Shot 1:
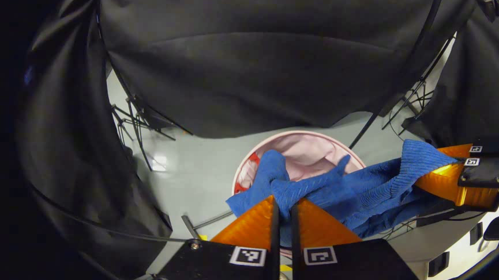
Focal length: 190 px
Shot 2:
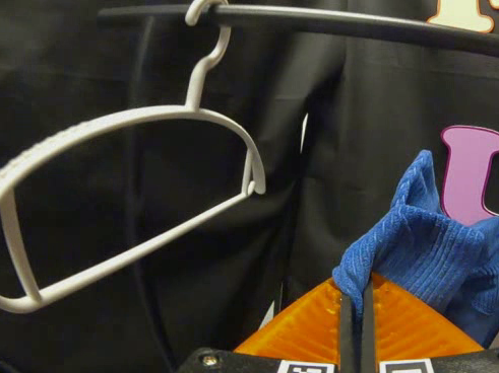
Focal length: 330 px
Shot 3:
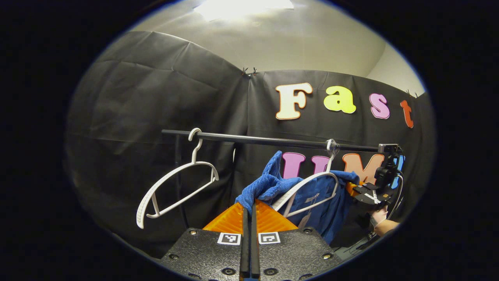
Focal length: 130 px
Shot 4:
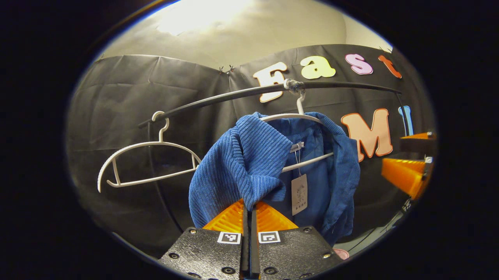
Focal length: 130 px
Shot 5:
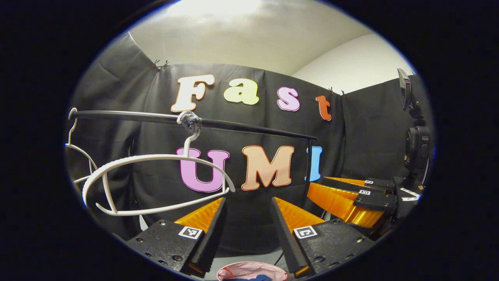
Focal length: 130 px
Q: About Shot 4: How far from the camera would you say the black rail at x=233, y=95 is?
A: 9.0 inches.
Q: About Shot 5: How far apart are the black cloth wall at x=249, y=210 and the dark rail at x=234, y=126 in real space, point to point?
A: 24.1 inches.
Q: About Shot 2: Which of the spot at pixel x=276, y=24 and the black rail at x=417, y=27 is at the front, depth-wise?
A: The black rail at x=417, y=27.
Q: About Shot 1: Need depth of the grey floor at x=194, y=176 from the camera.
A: 34.3 inches.
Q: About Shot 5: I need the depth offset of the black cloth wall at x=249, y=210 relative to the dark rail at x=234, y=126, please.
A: 14.8 inches.
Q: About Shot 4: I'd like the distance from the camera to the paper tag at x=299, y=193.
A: 7.6 inches.
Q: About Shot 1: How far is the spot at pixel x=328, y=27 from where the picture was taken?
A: 16.7 inches.
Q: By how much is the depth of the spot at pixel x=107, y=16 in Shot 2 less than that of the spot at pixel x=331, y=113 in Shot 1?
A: 21.9 inches.
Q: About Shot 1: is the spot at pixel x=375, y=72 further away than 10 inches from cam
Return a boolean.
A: True
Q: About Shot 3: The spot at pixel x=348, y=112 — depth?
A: 23.5 inches.
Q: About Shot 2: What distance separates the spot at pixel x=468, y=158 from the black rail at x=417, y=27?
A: 22.3 inches.
